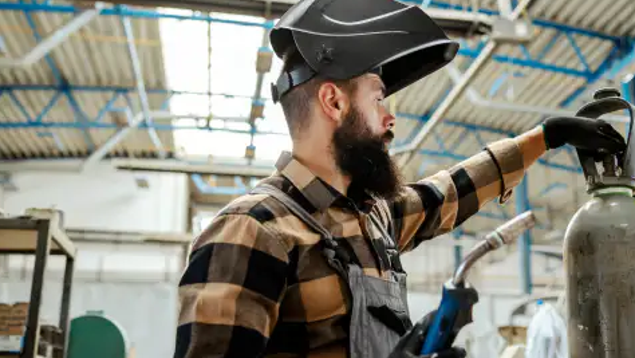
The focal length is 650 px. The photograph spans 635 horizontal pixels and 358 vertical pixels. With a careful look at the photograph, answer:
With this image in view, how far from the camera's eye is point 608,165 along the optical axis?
1.40 m

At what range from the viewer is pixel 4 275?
11.5 metres

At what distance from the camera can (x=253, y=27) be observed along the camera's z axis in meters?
7.55

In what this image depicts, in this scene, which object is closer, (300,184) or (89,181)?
(300,184)

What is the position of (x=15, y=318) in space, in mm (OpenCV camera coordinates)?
(-1504, 694, 3223)

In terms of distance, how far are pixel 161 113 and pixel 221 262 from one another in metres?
8.38

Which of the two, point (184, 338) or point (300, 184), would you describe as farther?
point (300, 184)

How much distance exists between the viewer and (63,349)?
402 centimetres

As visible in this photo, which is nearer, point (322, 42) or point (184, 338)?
point (184, 338)

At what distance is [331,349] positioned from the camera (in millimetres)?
1201

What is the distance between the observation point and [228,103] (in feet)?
32.5

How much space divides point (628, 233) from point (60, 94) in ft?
31.8

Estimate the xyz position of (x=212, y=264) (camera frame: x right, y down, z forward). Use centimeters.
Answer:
(-18, 15, 113)

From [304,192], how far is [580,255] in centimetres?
59

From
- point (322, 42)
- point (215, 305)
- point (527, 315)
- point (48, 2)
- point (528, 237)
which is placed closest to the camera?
point (215, 305)

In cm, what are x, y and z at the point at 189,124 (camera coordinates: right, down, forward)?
(-208, -89, 1053)

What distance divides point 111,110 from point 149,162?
12.5 ft

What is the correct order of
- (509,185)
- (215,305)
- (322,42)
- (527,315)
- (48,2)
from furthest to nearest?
(527,315) > (48,2) > (509,185) > (322,42) > (215,305)

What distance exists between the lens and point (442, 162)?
12219mm

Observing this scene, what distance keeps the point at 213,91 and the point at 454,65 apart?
3.50 metres

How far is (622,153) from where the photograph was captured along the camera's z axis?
138 centimetres

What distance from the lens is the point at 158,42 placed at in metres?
8.38

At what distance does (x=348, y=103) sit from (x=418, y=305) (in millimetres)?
9674
